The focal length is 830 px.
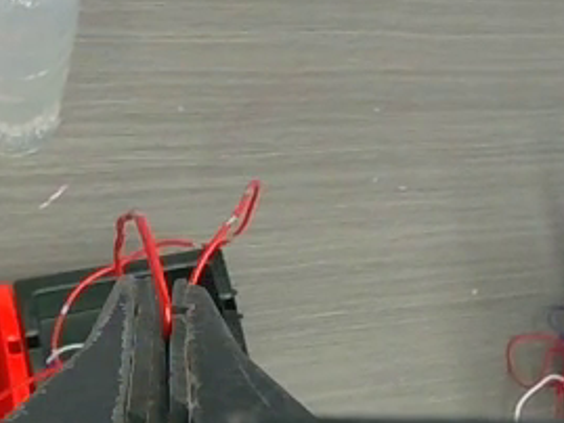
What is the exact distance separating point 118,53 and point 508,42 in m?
0.330

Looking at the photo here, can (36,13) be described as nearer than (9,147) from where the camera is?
Yes

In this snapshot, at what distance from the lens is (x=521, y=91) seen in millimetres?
693

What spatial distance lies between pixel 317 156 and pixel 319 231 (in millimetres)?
57

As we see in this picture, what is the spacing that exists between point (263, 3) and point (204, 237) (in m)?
0.197

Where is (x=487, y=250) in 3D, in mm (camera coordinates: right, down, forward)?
(150, 29, 632)

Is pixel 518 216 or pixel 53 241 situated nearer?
pixel 53 241

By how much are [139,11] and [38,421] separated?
21.30 inches

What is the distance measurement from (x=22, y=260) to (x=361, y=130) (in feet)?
0.881

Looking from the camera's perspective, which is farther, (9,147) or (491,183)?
(491,183)

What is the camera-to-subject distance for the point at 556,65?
2.346ft

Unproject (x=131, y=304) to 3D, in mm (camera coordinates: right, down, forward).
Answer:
(-24, 15, 129)

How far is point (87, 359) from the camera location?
0.103 meters

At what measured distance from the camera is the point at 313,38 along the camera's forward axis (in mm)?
637

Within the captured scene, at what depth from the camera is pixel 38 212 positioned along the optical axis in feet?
1.701

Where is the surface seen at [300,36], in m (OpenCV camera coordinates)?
(0.013, -0.134, 0.634)

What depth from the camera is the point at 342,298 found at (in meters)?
0.577

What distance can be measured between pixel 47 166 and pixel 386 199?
24.6 centimetres

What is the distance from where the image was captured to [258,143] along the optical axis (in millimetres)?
592

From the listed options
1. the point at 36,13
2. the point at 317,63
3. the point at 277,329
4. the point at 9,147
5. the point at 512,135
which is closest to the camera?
the point at 36,13

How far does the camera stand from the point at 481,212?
2.105 ft

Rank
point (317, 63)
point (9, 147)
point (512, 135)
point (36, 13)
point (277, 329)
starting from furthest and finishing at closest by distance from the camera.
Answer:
point (512, 135) > point (317, 63) > point (277, 329) > point (9, 147) > point (36, 13)

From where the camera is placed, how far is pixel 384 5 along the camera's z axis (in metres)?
0.672
